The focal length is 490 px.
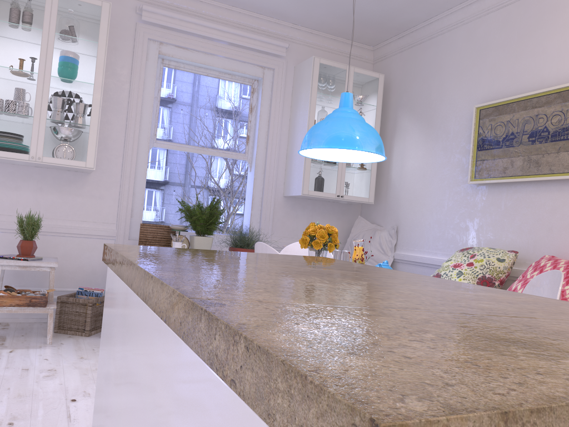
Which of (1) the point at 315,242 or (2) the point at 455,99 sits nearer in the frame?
(1) the point at 315,242

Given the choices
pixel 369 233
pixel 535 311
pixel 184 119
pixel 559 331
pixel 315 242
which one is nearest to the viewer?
pixel 559 331

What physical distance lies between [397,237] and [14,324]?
3.36m

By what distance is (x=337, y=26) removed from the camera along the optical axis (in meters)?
4.83

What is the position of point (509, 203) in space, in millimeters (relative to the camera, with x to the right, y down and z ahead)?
(1652, -71, 3622)

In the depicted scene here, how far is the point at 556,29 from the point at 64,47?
11.6 feet

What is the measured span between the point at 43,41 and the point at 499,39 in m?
3.46

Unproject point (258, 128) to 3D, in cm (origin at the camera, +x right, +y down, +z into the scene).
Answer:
(-25, -83, 483)

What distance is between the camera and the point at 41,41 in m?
3.62

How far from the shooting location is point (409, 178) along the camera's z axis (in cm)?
465

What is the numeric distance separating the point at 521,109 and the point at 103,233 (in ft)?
11.2

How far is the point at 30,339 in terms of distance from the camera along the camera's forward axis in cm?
340

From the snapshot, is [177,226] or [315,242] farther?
[177,226]

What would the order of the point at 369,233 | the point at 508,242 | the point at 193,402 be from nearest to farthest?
the point at 193,402 → the point at 508,242 → the point at 369,233

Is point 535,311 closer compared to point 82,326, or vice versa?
point 535,311

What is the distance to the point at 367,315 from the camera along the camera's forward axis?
1.63 ft

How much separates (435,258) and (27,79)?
350 centimetres

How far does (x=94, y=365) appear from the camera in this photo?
9.73ft

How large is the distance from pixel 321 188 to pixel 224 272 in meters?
3.89

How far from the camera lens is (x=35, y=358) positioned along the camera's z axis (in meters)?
2.98

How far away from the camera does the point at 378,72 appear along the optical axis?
5.27m

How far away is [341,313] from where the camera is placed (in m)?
0.49

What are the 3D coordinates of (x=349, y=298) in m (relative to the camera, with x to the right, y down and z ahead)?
(0.08, 0.11, 0.61)
